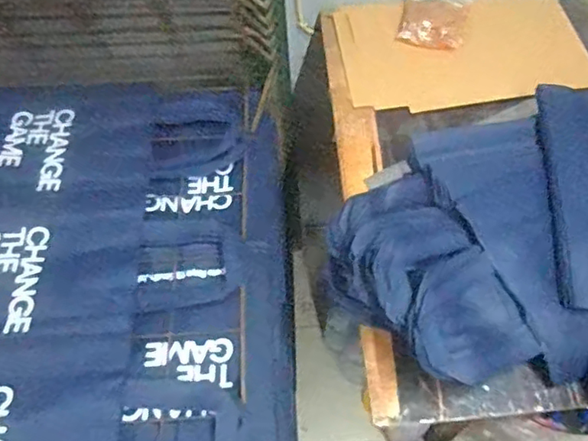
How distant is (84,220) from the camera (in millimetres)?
810

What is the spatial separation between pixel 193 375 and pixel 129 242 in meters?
0.209

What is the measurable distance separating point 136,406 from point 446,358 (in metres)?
0.356

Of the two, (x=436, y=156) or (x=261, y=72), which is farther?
(x=261, y=72)

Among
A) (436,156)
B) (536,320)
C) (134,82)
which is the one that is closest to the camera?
(536,320)

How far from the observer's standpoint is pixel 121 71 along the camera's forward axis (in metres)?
0.907

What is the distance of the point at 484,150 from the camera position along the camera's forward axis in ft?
2.491

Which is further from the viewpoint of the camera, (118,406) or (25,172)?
(25,172)

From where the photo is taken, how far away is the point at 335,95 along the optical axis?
89.4 cm

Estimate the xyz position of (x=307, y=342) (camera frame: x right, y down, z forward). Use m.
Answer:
(0.036, 0.294, 1.378)

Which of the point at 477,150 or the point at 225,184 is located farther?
the point at 225,184

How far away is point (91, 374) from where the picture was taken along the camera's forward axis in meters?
0.698

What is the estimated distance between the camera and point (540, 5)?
93.1 cm

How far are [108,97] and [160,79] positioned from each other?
8.5 centimetres

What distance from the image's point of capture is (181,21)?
0.819m

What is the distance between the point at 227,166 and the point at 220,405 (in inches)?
13.65

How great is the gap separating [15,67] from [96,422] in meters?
0.532

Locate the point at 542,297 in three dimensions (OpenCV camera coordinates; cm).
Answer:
(28.7, 8.9, 63.8)

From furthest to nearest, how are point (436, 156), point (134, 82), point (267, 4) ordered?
point (134, 82) > point (267, 4) > point (436, 156)

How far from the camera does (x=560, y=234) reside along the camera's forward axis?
66.8 centimetres

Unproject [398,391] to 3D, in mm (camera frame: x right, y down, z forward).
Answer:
(124, 201, 664)

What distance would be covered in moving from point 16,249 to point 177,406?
0.304m

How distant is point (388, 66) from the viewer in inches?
35.87
